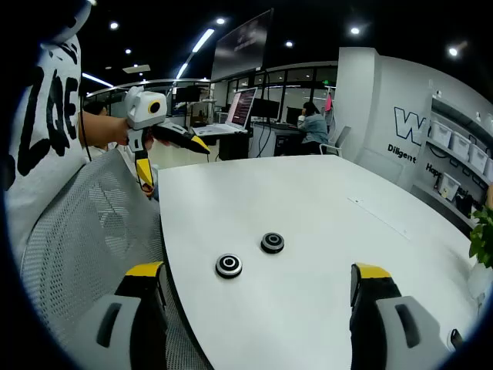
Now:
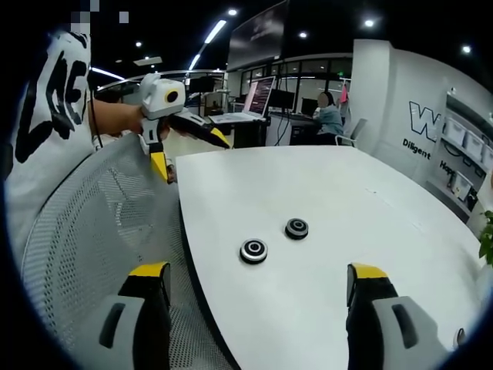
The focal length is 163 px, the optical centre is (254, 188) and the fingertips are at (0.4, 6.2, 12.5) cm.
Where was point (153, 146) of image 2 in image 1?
[139, 153]
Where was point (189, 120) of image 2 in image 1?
[171, 130]
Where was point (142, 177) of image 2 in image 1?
[127, 189]
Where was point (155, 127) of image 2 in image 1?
[140, 137]
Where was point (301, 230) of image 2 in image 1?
[276, 244]
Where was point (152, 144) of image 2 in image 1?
[137, 152]
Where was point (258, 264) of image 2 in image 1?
[234, 279]
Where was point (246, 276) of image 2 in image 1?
[222, 289]
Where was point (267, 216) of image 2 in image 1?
[244, 230]
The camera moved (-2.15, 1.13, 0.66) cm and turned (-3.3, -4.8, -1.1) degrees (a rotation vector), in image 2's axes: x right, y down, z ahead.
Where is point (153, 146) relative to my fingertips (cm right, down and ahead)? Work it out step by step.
Match in image 1: (139, 153)
Lens distortion: too large to triangulate
Estimated depth ≈ 22.1 cm
Right of the camera ≈ -16.3 cm
Down from the camera ≈ -6.9 cm
From the fingertips = (right, down, depth) - fingertips = (-16.3, -6.9, 22.1) - (0.4, 6.2, 12.5) = (-16.7, -13.1, 9.6) cm
Would the fingertips close on that exact spot? no
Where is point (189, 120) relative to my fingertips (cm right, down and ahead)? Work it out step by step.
Match in image 1: (171, 130)
Lens distortion: too large to triangulate
Estimated depth ≈ 26.5 cm
Right of the camera ≈ -12.1 cm
Down from the camera ≈ -12.6 cm
From the fingertips = (right, down, depth) - fingertips = (-12.1, -12.6, 26.5) - (0.4, 6.2, 12.5) = (-12.5, -18.8, 14.0) cm
Would the fingertips close on that exact spot? no
